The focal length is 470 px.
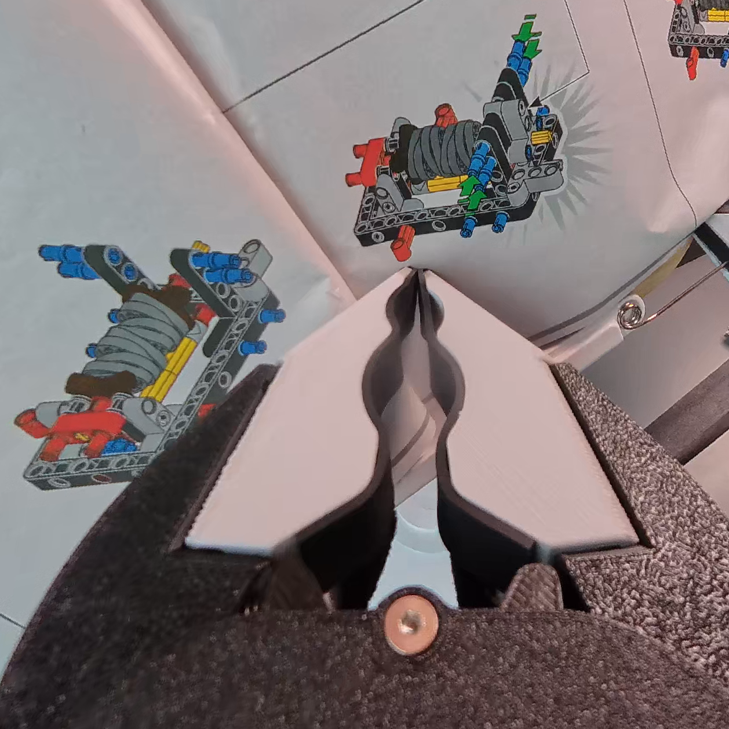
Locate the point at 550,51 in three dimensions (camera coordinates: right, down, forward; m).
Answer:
(0.054, -0.093, 0.123)

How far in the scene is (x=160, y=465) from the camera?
0.267 feet

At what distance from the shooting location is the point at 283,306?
0.427ft

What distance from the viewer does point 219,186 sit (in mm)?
119

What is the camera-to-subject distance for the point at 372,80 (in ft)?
0.389

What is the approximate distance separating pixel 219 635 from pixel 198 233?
3.67 inches

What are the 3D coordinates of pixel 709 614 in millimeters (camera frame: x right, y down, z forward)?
(42, 30, 54)

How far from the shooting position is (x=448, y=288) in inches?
4.70

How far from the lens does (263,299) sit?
129 millimetres

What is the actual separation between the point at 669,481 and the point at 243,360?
0.104 meters

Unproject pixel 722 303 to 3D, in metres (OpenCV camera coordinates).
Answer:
(0.271, -0.047, 0.317)

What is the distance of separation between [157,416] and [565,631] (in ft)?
0.362

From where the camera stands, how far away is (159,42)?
10.8cm

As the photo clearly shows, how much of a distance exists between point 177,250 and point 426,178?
0.069 metres

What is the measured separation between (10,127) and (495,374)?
0.111m

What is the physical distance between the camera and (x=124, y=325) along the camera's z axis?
123 millimetres

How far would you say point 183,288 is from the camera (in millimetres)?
123
